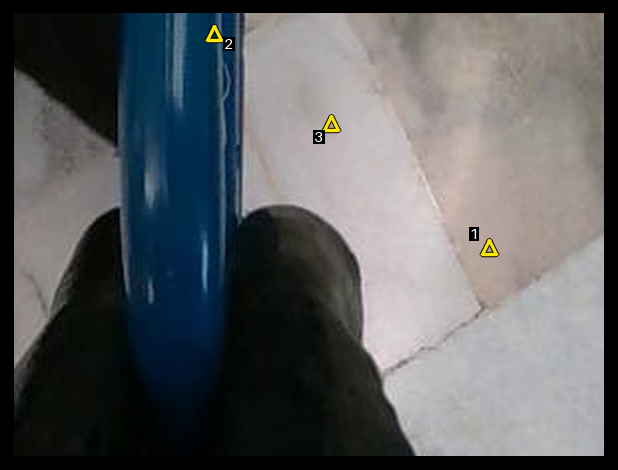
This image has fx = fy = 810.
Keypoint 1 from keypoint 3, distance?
172 millimetres.
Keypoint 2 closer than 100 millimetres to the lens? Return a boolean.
True
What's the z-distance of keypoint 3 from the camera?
693 millimetres.
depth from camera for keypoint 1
714 millimetres.
